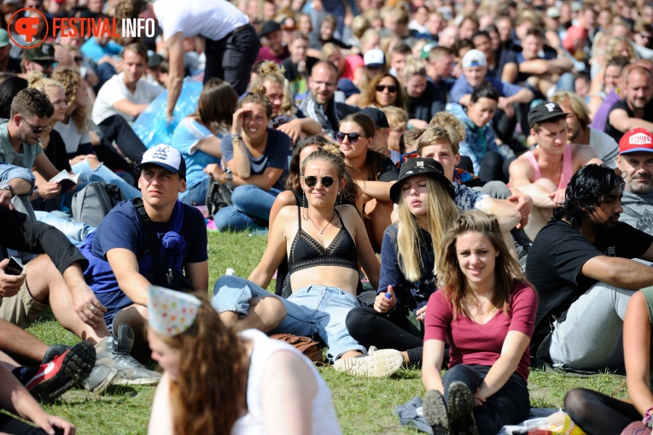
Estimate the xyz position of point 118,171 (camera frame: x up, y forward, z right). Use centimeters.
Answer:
(49, 1798, -220)

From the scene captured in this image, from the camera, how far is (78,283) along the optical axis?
898 centimetres

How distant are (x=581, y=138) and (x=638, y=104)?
2537mm

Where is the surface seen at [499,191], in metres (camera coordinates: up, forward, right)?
(0.22, 14.02, 1.42)

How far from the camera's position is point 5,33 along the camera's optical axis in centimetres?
1981

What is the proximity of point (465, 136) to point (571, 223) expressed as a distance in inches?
307

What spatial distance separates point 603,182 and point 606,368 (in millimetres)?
1084

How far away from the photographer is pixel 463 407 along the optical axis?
723 cm

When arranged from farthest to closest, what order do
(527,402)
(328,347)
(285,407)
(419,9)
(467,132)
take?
(419,9)
(467,132)
(328,347)
(527,402)
(285,407)

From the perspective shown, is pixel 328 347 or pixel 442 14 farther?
pixel 442 14

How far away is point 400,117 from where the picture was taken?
692 inches

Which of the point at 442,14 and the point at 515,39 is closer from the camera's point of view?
the point at 515,39

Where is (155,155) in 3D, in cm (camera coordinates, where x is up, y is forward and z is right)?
(36, 1009, -101)

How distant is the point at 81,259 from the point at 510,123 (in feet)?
44.7

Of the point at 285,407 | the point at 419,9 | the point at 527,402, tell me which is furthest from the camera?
the point at 419,9

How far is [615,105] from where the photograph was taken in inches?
761

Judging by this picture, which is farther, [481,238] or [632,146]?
[632,146]

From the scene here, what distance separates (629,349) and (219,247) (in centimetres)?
775

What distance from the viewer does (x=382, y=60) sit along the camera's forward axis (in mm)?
22125

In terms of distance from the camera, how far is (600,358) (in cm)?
979

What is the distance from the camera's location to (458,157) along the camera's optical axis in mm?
13000

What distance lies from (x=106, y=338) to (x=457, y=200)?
3.43 metres

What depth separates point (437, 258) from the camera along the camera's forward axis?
32.2 feet
